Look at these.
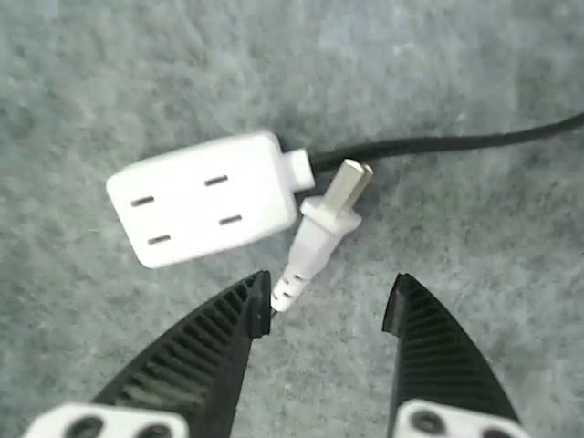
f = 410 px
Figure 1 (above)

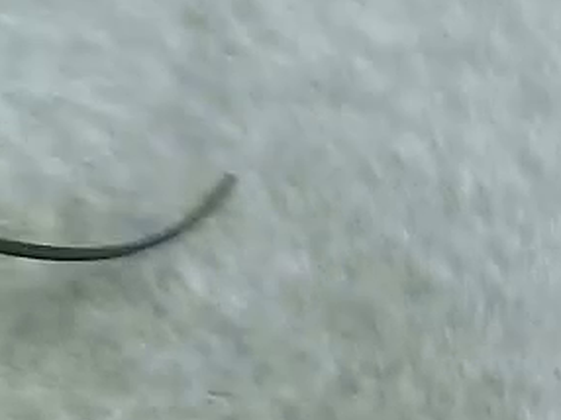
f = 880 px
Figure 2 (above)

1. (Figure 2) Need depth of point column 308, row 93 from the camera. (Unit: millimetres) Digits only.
321
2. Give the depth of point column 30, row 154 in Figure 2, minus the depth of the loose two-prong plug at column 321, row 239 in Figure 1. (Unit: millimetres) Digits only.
147
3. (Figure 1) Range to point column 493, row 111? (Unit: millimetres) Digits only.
124
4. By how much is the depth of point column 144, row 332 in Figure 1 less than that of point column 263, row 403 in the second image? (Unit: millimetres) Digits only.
127
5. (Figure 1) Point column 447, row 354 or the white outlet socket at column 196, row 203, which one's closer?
point column 447, row 354
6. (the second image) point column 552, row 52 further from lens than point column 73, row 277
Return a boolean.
true
